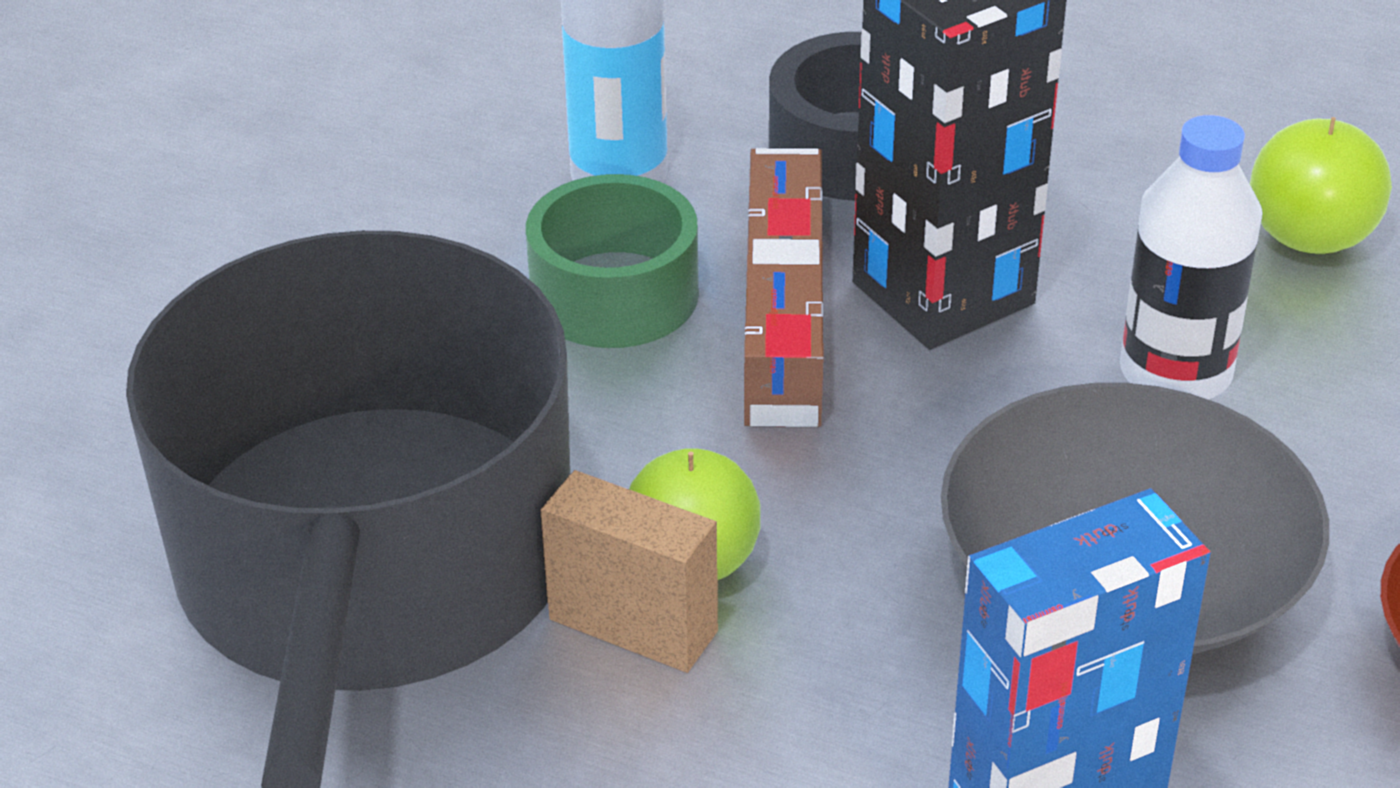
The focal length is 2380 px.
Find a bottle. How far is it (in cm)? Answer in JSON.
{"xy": [1192, 265], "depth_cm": 117.4}
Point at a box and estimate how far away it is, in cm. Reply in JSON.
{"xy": [631, 570], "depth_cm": 106.7}
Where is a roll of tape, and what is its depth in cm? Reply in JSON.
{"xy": [612, 228], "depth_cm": 132.3}
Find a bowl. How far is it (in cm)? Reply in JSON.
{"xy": [1135, 452], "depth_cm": 118.0}
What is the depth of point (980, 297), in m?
1.264
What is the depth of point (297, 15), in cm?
152.7
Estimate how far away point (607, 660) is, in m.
1.100
